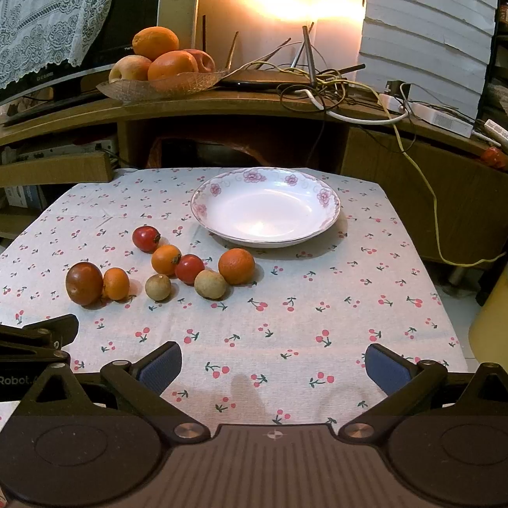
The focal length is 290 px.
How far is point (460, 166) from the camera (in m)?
0.431
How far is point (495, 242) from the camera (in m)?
0.512
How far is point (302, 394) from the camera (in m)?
0.198
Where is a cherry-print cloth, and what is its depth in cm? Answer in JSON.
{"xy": [277, 351], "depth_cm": 22.5}
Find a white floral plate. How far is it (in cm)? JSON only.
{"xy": [255, 207], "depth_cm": 37.1}
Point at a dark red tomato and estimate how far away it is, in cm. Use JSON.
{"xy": [145, 237], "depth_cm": 29.7}
